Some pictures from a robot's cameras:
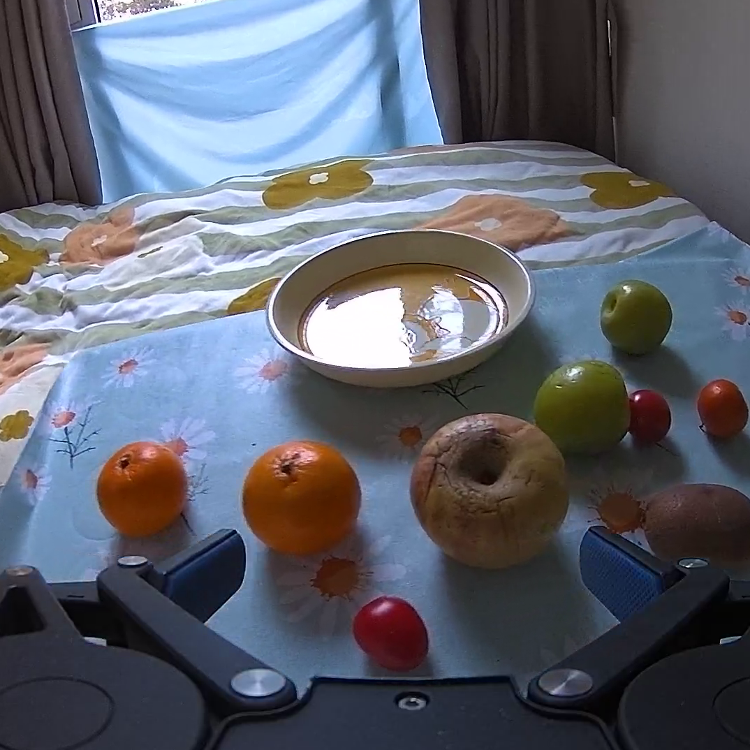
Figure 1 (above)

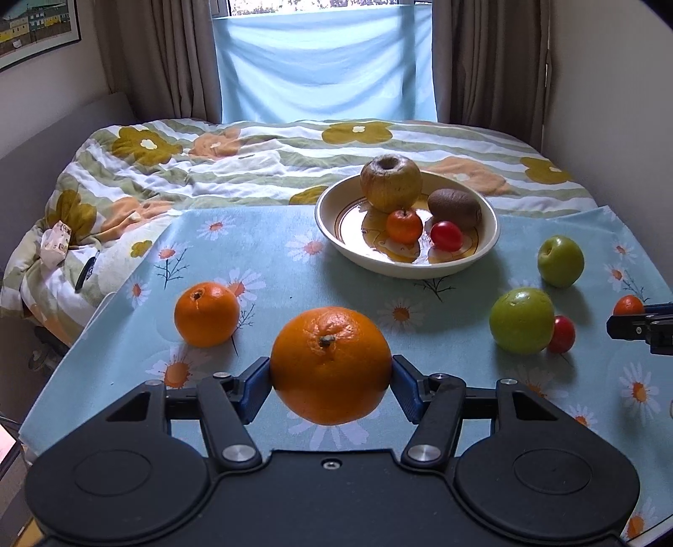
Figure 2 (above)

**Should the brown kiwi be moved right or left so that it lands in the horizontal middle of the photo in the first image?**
left

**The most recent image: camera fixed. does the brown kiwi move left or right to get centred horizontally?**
left

